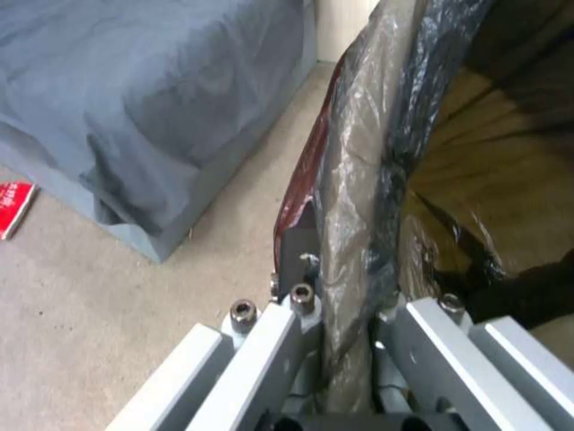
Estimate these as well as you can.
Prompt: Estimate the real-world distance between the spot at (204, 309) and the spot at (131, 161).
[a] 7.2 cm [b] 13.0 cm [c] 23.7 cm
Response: c

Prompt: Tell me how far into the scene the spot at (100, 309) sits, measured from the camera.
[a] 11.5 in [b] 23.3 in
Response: b

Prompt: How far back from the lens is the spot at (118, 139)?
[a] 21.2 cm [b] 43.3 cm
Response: b

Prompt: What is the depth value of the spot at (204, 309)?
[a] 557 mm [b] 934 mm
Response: a

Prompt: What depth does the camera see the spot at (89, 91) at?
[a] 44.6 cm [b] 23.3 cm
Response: a

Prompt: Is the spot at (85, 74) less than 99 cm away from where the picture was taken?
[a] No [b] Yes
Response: b

